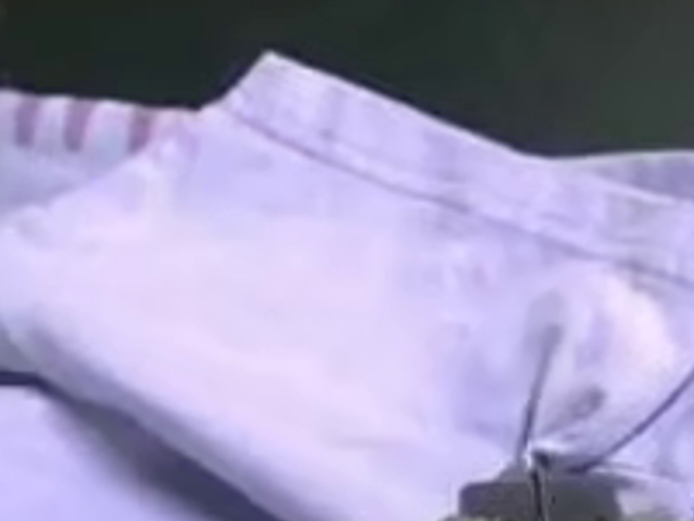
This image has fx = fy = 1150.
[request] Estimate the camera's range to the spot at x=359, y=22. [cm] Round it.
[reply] Approximately 38 centimeters.
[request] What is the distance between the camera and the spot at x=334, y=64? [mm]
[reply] That's 364 millimeters.
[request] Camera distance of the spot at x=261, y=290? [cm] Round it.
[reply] The camera is 29 centimeters from the spot at x=261, y=290.
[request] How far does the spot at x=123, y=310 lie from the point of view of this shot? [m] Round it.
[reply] 0.28 meters.
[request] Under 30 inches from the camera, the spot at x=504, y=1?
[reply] Yep.
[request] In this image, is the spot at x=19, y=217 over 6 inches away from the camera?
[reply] Yep.
